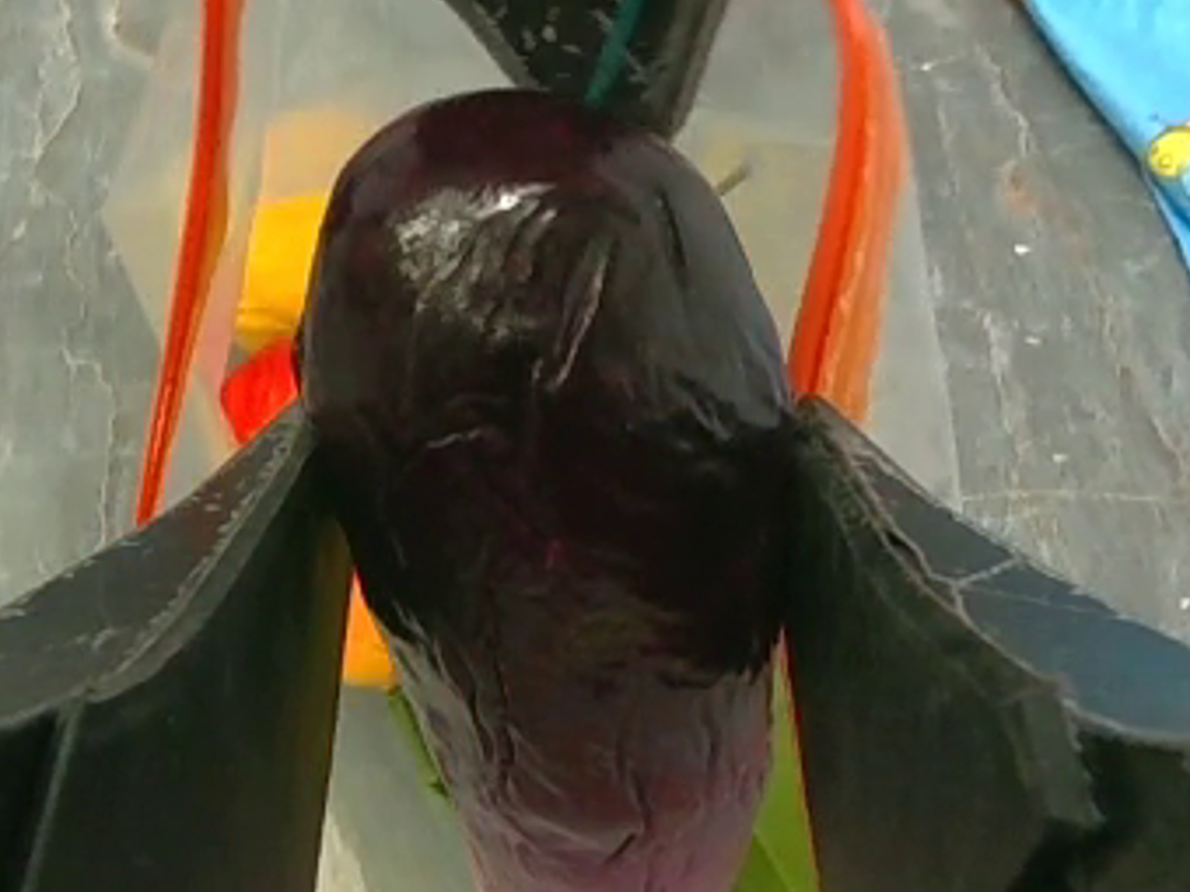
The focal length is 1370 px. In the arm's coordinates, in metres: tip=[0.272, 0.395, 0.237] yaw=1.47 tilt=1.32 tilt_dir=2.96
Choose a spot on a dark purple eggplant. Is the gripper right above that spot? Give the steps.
Dark purple eggplant: at (551, 407)
Spot straight below the gripper: (567, 410)
Offset right in the picture ≈ -0.010 m
Offset up in the picture ≈ -0.009 m
Picture right, in the arm's axes = (cos(yaw), sin(yaw)) = (cos(1.47), sin(1.47)) = (0.101, 0.995)
Picture up, in the arm's axes = (-sin(yaw), cos(yaw)) = (-0.995, 0.101)
Move = offset right × picture right + offset up × picture up = -0.010 × (0.101, 0.995) + (-0.009) × (-0.995, 0.101) = (0.008, -0.011) m
Target = tip + move = (0.272, 0.395) + (0.008, -0.011) = (0.280, 0.384) m
Length of the move = √(0.008² + (-0.011)²) = 0.014 m
Lined up (within 0.02 m)? 0.014 < 0.02, so yes
